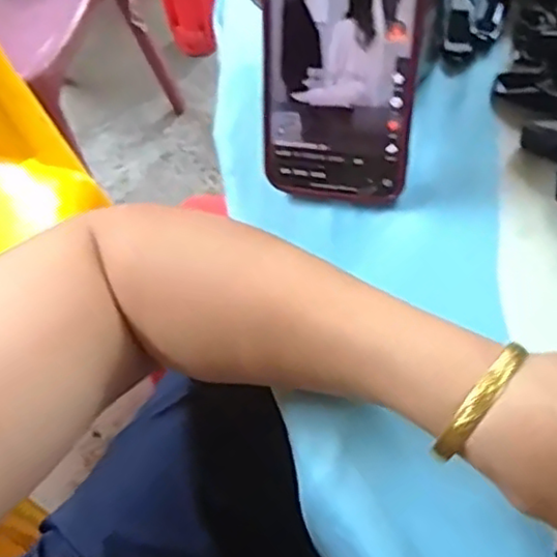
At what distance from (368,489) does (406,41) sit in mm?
210

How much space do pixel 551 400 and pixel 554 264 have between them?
0.424 ft

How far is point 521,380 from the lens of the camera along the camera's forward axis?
22.7 centimetres

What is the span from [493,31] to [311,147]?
141 millimetres

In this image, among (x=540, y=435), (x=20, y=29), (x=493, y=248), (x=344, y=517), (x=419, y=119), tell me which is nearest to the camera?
(x=540, y=435)

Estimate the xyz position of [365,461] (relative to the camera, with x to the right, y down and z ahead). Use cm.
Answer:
(4.0, 8.3, 29.8)

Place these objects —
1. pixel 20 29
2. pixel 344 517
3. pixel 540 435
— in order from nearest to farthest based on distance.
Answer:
pixel 540 435
pixel 344 517
pixel 20 29

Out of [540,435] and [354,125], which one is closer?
[540,435]

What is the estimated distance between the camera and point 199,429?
401mm

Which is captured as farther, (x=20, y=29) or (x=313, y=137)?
(x=20, y=29)

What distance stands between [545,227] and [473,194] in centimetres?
4.3

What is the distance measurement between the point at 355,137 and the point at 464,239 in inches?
3.05

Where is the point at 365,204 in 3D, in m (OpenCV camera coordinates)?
(0.048, -0.040, 0.362)

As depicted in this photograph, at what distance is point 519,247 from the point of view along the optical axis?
339mm

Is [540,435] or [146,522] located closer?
[540,435]

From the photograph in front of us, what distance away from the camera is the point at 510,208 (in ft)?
1.15

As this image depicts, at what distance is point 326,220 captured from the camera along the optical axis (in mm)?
363

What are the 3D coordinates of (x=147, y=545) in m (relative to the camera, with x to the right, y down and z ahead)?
(-0.077, 0.160, 0.412)

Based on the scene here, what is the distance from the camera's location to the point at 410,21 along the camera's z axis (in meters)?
0.32

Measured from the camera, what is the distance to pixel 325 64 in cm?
33.4

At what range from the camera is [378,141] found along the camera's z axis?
346 millimetres

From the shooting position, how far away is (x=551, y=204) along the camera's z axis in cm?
34.9

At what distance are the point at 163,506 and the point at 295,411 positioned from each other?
0.14m
